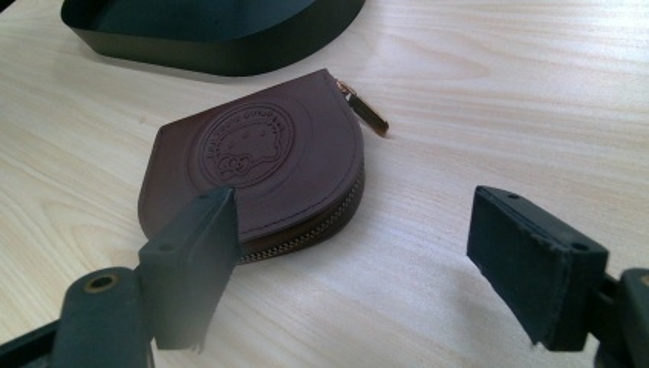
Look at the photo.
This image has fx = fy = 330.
Does the round embossed stamp at x=247, y=143 stretch wider than 0.08 m? -> nope
Tell me how far into the scene the brown pouch at x=273, y=144 sits, measured from the camera. -> approximately 0.152 m
